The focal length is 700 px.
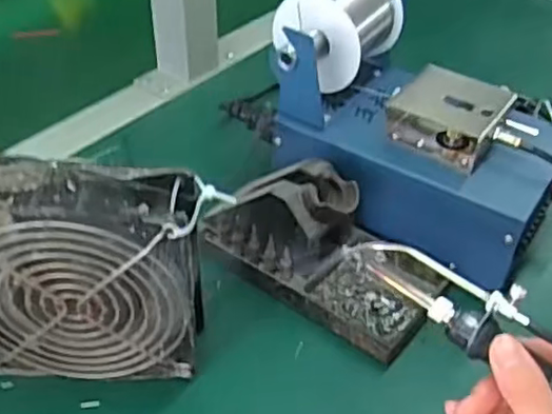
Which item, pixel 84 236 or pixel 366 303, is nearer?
pixel 84 236

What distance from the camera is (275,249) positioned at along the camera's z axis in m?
0.431

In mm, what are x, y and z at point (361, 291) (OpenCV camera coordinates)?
(55, 54, 442)

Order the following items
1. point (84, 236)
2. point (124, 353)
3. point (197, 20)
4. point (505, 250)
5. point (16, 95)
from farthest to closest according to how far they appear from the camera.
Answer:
point (16, 95) > point (197, 20) > point (505, 250) > point (124, 353) > point (84, 236)

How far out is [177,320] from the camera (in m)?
0.362

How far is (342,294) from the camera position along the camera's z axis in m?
0.441

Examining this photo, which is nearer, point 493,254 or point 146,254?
point 146,254

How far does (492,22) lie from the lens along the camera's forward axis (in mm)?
780

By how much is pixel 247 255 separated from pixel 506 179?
6.68 inches

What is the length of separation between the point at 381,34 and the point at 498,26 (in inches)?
12.97

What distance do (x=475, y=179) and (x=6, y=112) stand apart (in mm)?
778

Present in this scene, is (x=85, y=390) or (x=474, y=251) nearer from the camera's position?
(x=85, y=390)

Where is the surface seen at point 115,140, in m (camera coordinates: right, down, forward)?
(-0.126, -0.051, 0.567)

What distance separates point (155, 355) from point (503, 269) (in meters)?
0.215

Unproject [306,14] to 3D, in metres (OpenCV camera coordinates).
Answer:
(0.020, -0.123, 0.464)

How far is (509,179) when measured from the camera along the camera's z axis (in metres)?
0.436

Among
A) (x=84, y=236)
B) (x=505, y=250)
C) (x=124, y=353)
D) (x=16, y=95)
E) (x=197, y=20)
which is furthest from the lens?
(x=16, y=95)

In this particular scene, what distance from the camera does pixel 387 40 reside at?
1.671ft

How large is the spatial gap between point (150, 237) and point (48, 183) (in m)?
0.054

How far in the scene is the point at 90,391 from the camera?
0.387 metres

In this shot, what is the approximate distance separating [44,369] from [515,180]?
0.299 m

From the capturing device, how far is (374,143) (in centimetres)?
46.0

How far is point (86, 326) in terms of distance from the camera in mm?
363
